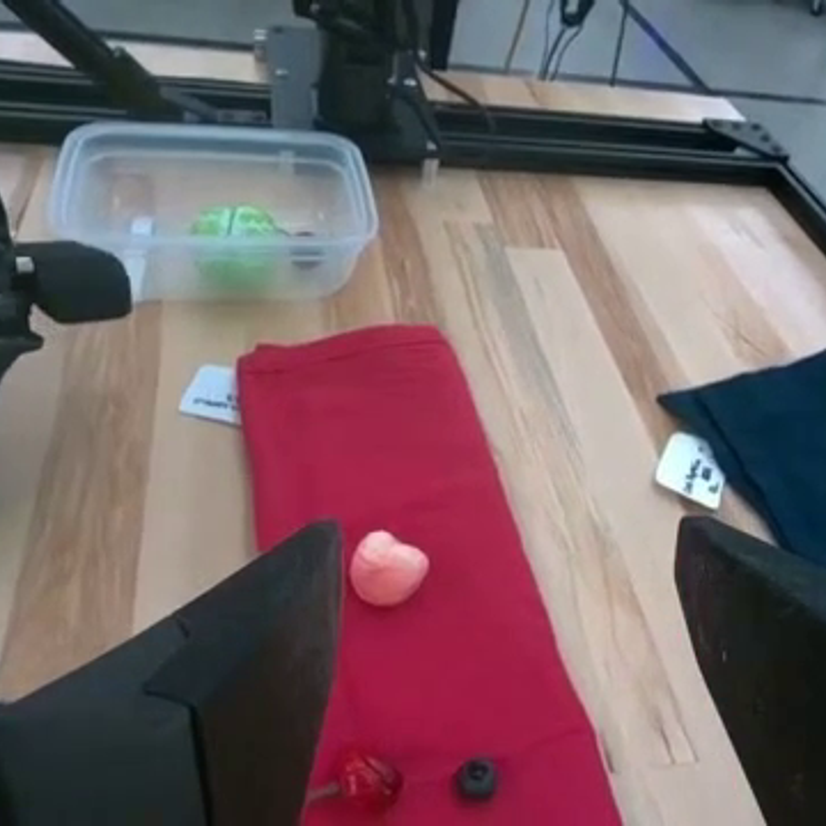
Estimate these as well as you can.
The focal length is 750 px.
lateral correction for the red cloth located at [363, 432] = left
the round green toy located at [237, 271] L-R distance from jaws (inches; use signs: + is right) = -4.9
the white tag located at [691, 473] depth along approach from the fingertips (inches) = 10.6
the white tag located at [691, 473] offset left or right of the gripper (inches; count right as positive) = 4.9
end effector advance needed to reach the red cloth (inches) = 9.8
depth to the round green toy located at [237, 271] (inches) = 16.3
